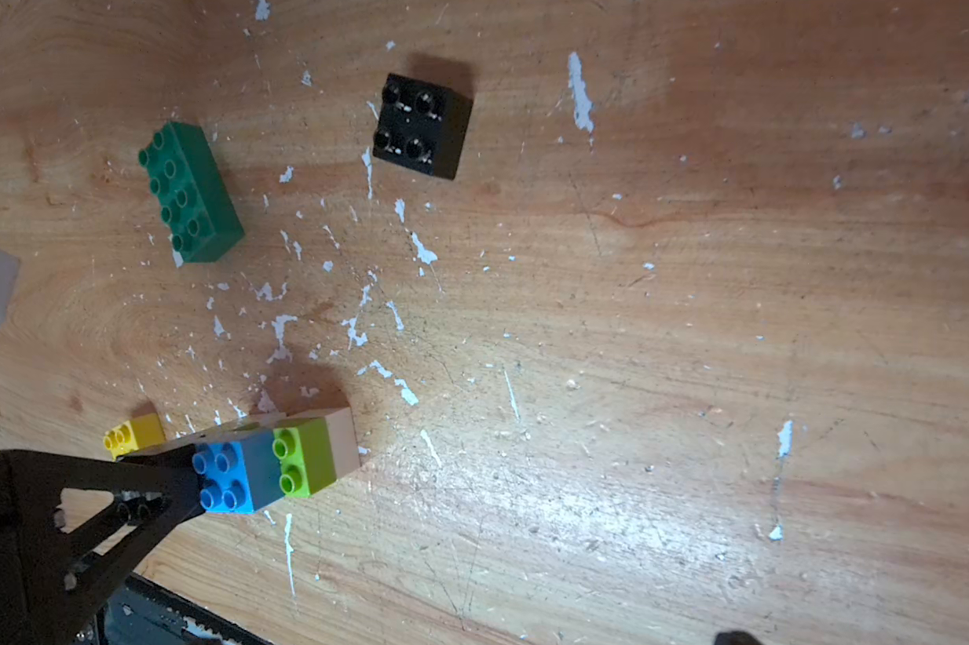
Query: Looking at the picture, what's the actual width of the square black brick?
Result: around 1.4 inches
Query: So how far away from us is the square black brick in this picture?
Result: around 8.2 inches
